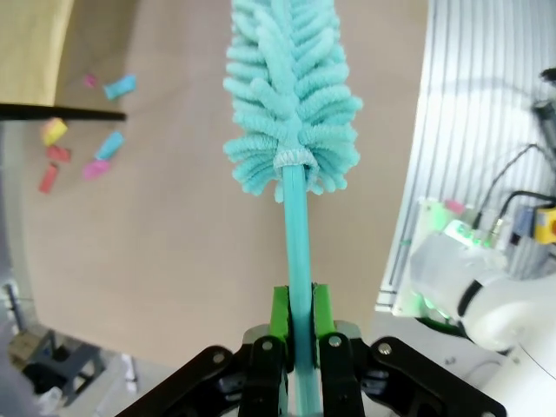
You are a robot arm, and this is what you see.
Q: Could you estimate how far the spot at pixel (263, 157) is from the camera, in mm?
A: 134 mm
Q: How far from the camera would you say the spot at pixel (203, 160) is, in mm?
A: 393 mm
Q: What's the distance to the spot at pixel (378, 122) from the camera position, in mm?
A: 381 mm
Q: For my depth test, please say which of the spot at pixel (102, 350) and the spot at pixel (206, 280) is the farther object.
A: the spot at pixel (102, 350)
